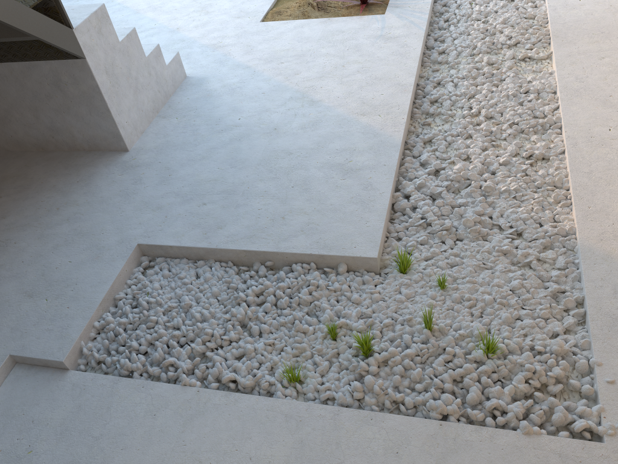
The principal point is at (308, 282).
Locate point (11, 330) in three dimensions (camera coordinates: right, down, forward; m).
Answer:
(-1.32, 0.21, 2.36)

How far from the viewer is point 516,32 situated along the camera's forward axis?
3.71 m

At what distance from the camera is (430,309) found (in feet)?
6.59

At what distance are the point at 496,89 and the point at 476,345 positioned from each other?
191 centimetres

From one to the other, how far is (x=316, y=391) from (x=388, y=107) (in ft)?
6.17

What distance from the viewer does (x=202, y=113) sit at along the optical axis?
344 centimetres

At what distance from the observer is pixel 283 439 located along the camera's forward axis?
6.14 ft

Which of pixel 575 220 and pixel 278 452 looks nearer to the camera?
pixel 278 452

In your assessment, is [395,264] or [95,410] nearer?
[95,410]

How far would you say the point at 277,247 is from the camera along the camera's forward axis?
8.08 ft

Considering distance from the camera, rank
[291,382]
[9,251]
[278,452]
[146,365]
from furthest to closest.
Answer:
[9,251] → [146,365] → [291,382] → [278,452]

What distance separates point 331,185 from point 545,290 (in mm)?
1140

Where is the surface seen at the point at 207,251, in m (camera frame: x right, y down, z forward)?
(-0.48, -0.15, 2.55)

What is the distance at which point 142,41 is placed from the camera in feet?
14.6

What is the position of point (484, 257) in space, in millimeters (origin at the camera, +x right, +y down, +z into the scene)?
(769, -108, 2337)

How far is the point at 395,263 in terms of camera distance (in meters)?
2.39

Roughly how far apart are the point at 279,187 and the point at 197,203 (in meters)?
0.44

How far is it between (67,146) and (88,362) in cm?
169

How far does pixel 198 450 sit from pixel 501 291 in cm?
134

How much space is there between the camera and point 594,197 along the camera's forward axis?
245 centimetres

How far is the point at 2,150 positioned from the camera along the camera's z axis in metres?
3.51

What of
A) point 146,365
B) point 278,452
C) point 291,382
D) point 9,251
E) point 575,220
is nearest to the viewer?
point 278,452

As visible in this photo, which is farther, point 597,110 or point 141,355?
point 597,110
